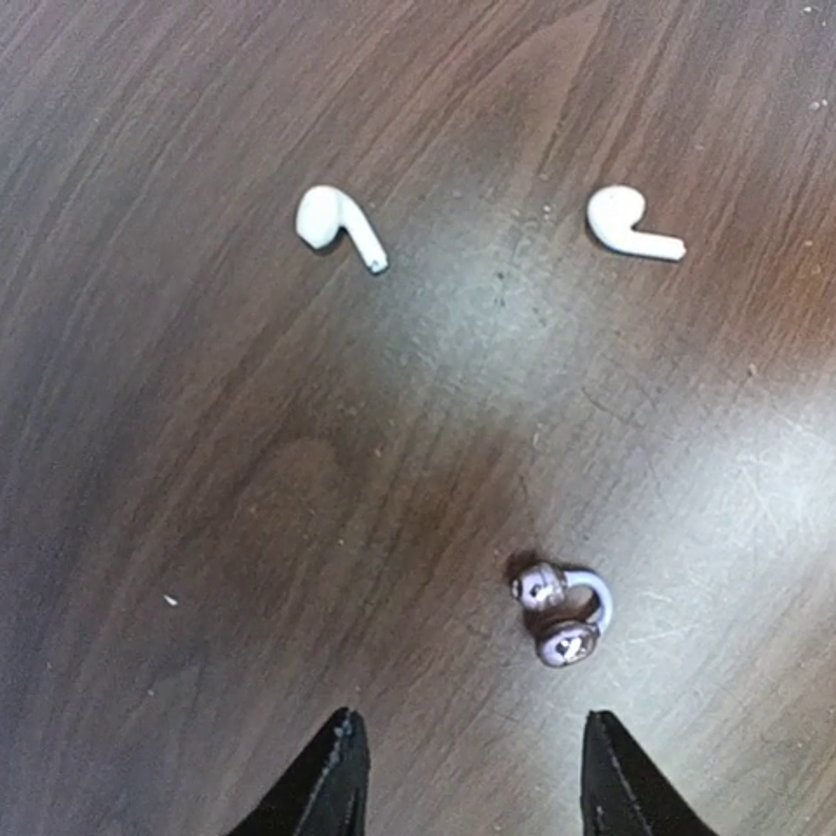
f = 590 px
- end-effector offset to the white earbud located at 326,209: 4 cm left, 8 cm up and 11 cm forward
- the seated earbud located at 544,584 left/right of gripper: right
- forward end effector travel left to the seated earbud located at 544,584: 7 cm
